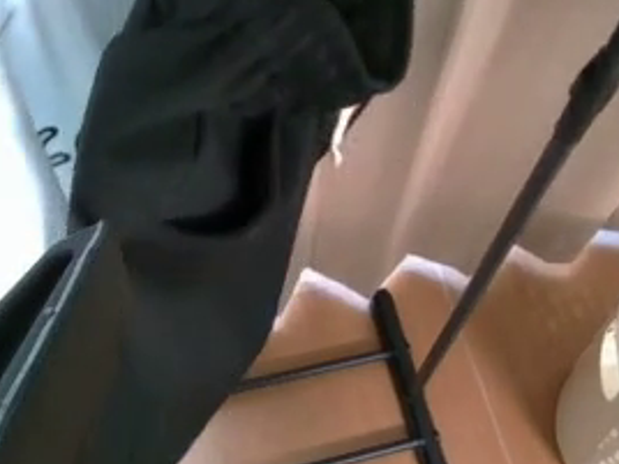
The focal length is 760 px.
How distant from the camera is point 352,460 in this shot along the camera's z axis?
1213 mm

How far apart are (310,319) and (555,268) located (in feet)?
1.684

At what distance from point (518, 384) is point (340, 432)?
34.1 centimetres

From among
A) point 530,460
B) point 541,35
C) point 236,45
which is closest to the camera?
point 236,45

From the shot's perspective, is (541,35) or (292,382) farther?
(292,382)

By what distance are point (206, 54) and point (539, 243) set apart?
3.984 ft

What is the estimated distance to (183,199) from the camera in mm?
321

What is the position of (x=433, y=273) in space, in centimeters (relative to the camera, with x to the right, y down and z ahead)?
(24.3, 8.0, 144.6)

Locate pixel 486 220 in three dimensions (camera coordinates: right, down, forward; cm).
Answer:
(30.0, -2.0, 125.3)

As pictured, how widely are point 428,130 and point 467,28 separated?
165mm

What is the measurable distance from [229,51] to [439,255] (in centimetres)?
109.5

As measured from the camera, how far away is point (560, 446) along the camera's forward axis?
1.258m

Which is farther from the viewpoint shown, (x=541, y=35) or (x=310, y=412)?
(x=310, y=412)

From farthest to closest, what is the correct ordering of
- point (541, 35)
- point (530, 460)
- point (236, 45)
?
point (530, 460) → point (541, 35) → point (236, 45)

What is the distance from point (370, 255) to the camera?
122.9 centimetres

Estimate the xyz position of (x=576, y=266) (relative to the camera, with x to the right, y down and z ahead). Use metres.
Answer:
(0.545, 0.070, 1.495)

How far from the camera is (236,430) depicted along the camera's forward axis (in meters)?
1.251

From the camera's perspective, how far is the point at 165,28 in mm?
278

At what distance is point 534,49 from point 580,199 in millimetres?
426

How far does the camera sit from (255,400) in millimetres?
1284

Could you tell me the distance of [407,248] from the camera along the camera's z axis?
129.3cm

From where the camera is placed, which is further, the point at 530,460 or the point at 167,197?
the point at 530,460

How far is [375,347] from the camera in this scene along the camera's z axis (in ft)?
4.445
